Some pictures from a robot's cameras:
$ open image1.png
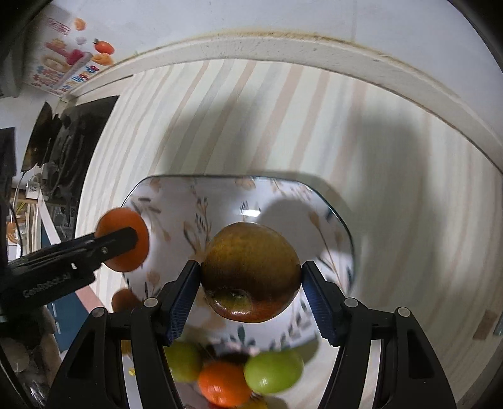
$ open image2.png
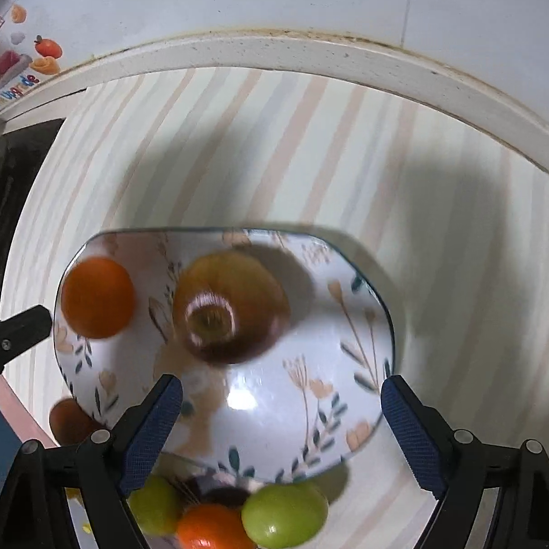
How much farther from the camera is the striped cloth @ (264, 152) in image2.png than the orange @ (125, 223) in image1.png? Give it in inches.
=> 1.9
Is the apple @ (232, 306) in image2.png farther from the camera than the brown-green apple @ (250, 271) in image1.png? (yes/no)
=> yes
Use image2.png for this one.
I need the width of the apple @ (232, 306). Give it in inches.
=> 2.3
